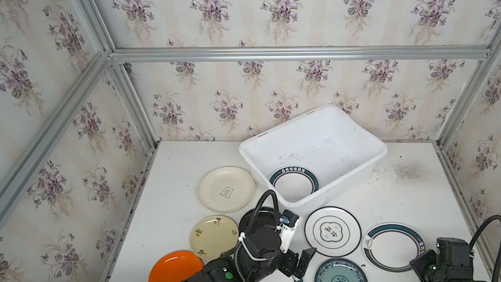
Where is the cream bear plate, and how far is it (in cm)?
(224, 189), 108.1 cm
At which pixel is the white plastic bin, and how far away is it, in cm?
(328, 141), 123.5 cm
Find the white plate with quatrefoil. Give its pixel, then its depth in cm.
(333, 231), 97.3 cm
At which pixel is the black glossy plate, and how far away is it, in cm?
(262, 227), 61.9 cm
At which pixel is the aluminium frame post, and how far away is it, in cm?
(125, 82), 102.8 cm
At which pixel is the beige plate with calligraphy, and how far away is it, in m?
(209, 234), 0.970 m
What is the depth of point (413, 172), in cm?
115.7
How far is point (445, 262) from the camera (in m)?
0.667
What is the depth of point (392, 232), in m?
0.965
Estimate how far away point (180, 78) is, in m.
1.099
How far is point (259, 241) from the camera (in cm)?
58.7
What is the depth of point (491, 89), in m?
1.018
